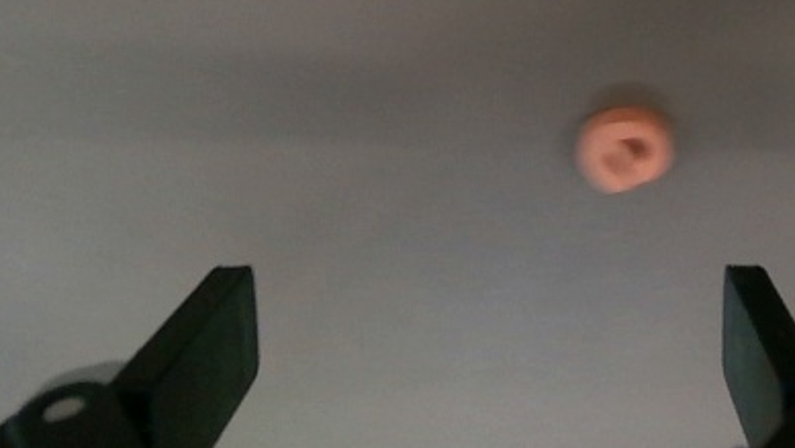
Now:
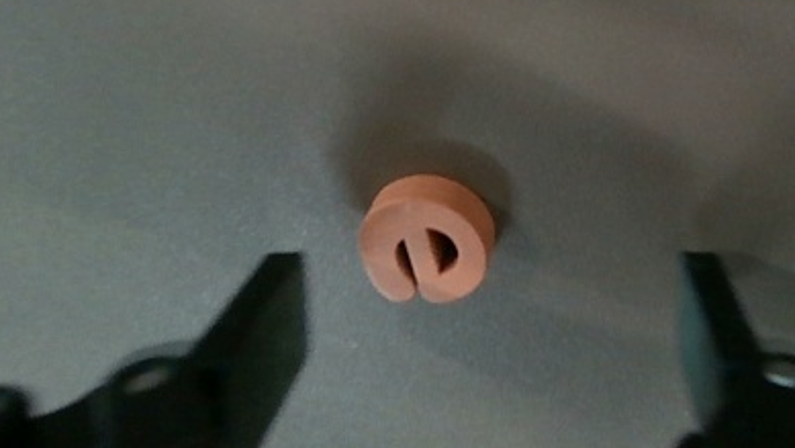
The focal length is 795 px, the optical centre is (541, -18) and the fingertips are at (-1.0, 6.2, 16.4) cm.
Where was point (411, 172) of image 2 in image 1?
[593, 113]
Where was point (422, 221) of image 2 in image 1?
[611, 138]
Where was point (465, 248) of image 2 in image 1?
[645, 142]
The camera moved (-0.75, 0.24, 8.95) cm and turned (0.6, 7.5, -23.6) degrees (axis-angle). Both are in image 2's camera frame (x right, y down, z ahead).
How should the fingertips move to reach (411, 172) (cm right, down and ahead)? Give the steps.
Same point in image 1: (593, 113)
Lens distortion: small
Without the rotation = (593, 113) rotated by (-0.6, -7.5, 23.6) degrees = (433, 111)
Parallax in y = 111 − 172 = -61 px
Pixels from centre = 111 − (-18) = 129 px
Depth = (focal length × move down − pixels from centre × move ahead) / parallax = (795 × 0.24 − 129 × 8.95) / (-61) = (190.8 − 1154.55) / (-61) = -963.75 / (-61) = 15.8 cm
Right of the camera = (x − centre x) × depth / focal length = (411 − 541) × 15.8 / 795 = -2.6 cm
Down from the camera = (y − centre y) × depth / focal length = (172 − (-18)) × 15.8 / 795 = 3.8 cm
Offset = (right, down, depth) − fingertips = (-2.6, 3.8, 15.8) − (-1.0, 6.2, 16.4) = (-1.6, -2.4, -0.6) cm
If I closed now, would that point be between the fingertips? no
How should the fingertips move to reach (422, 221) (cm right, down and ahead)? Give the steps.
Same point in image 1: (611, 138)
Lens distortion: small
Without the rotation = (611, 138) rotated by (-0.6, -7.5, 23.6) degrees = (439, 141)
Parallax in y = 141 − 221 = -80 px
Pixels from centre = 141 − (-18) = 159 px
Depth = (focal length × move down − pixels from centre × move ahead) / parallax = (795 × 0.24 − 159 × 8.95) / (-80) = (190.8 − 1423.05) / (-80) = -1232.25 / (-80) = 15.4 cm
Right of the camera = (x − centre x) × depth / focal length = (422 − 541) × 15.4 / 795 = -2.3 cm
Down from the camera = (y − centre y) × depth / focal length = (221 − (-18)) × 15.4 / 795 = 4.6 cm
Offset = (right, down, depth) − fingertips = (-2.3, 4.6, 15.4) − (-1.0, 6.2, 16.4) = (-1.3, -1.6, -1.0) cm
If I closed now, would that point be between the fingertips? maybe
